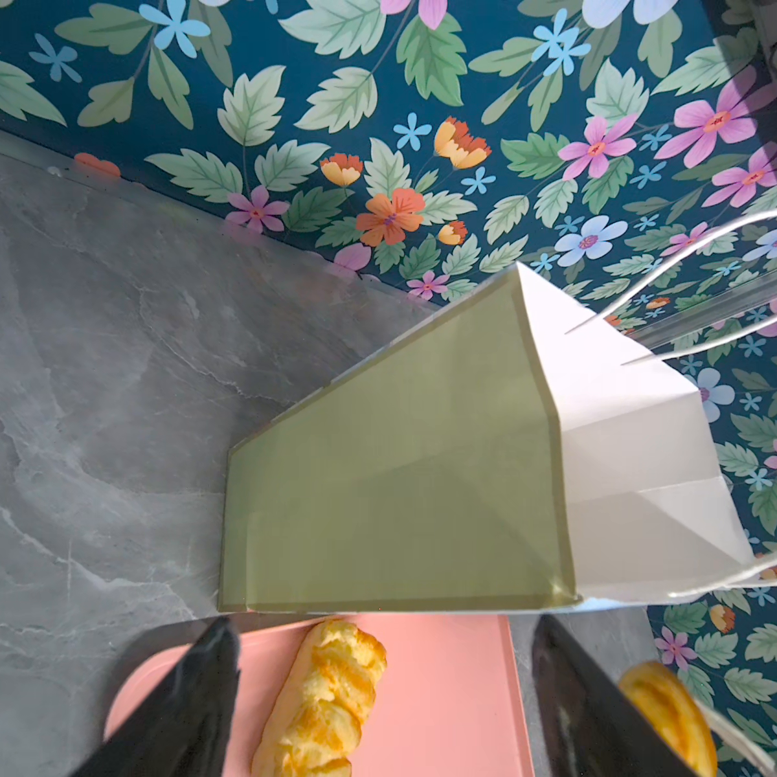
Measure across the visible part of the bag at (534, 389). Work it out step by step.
Real span: about 10.7 cm
Opposite edges: (508, 269), (582, 608)
Apparent span = sqrt((582 - 508)^2 + (608 - 269)^2) = 347 px
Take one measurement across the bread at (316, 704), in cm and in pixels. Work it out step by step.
Real span: about 6.2 cm
Opposite edges: (280, 692), (366, 721)
Apparent span = sqrt((366 - 280)^2 + (721 - 692)^2) = 91 px
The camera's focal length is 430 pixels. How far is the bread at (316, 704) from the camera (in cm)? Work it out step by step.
Depth = focal length * real span / apparent span = 430 * 6.2 / 91 = 29.3 cm
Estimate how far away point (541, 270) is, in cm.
60.1
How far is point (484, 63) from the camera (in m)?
0.34
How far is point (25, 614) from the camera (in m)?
0.24
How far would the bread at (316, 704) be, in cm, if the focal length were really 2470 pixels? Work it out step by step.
Depth = focal length * real span / apparent span = 2470 * 6.2 / 91 = 168.3 cm
